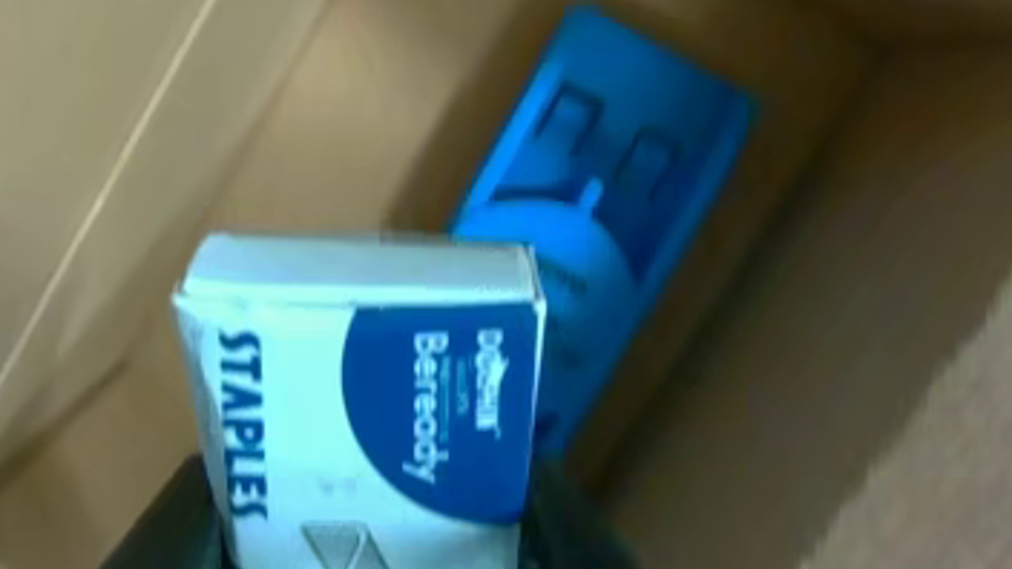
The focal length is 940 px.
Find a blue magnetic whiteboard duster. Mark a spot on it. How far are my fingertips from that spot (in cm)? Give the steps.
Where the fingertips would meet: pixel (372, 500), depth ~ 9.5 cm
Blue magnetic whiteboard duster: pixel (613, 156), depth ~ 22.8 cm
Forward = object depth - fingertip depth = 22.8 - 9.5 = 13.3 cm
Right of the fingertips ~ 5.7 cm
Down from the fingertips ~ -3.7 cm
Distance = sqrt(forward**2 + right**2 + down**2) = sqrt(13.3**2 + 5.7**2 + (-3.7)**2) = 14.9 cm
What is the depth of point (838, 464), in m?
0.162
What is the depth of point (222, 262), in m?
0.077
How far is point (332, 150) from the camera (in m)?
0.256
